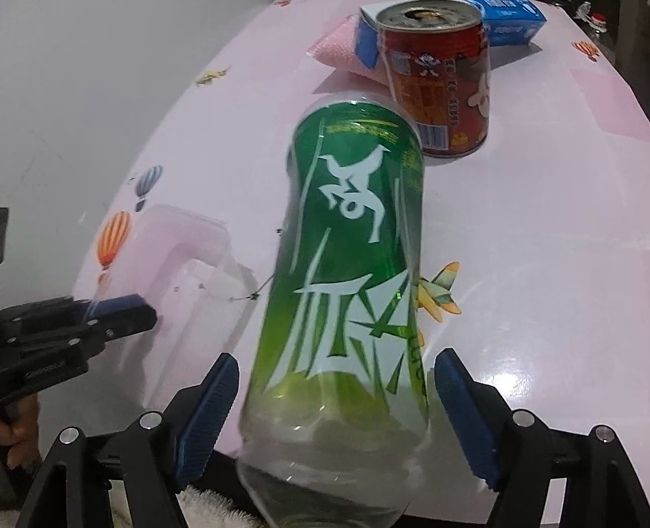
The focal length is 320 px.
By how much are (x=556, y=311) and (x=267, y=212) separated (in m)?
0.19

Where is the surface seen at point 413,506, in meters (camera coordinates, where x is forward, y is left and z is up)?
(0.105, -0.039, -0.108)

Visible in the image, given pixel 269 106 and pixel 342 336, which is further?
pixel 269 106

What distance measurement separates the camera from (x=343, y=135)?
0.398 feet

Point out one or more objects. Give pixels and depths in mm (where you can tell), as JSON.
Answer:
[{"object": "red can", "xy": [434, 76], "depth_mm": 134}, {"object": "blue box", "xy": [506, 21]}, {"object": "pink sponge", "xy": [338, 49], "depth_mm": 217}, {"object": "green-labelled plastic bottle", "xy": [352, 266], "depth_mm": 102}]

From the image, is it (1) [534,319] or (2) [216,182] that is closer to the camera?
(1) [534,319]

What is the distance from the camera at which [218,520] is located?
152 mm

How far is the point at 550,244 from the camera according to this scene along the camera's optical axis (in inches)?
5.33

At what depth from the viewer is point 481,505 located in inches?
3.72

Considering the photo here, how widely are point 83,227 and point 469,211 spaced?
413 millimetres

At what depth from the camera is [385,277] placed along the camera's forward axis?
0.333ft

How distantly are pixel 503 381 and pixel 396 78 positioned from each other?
16.4 centimetres

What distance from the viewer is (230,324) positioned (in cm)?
18.1

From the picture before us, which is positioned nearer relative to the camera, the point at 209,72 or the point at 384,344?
the point at 384,344

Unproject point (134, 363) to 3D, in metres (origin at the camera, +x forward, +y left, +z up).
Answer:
(0.198, 0.146, -0.074)

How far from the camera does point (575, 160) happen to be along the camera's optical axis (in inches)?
5.85

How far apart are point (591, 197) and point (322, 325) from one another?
0.581 feet

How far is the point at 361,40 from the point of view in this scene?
7.17 inches
